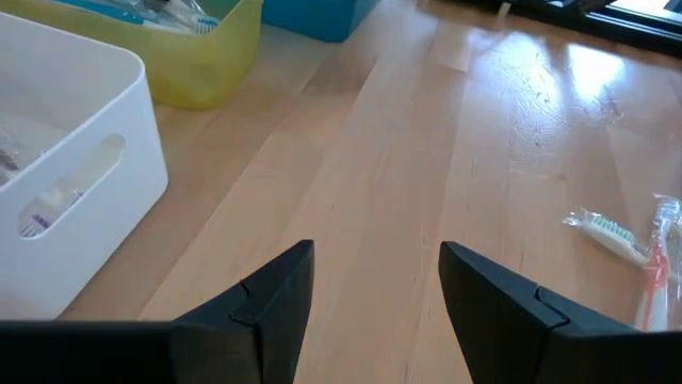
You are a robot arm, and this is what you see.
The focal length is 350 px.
Q: depth from camera for point x=213, y=46
Report lengths in centimetres. Return JSON.
A: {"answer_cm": 24.3}
Q: Point x=523, y=106 vs point x=640, y=222, which is nearer the lens? Return JSON.
A: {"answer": "point x=640, y=222"}
Q: Tell me the distance between the camera and point x=628, y=194. Report lengths in centimetres. Return JSON.
A: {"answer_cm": 27.9}
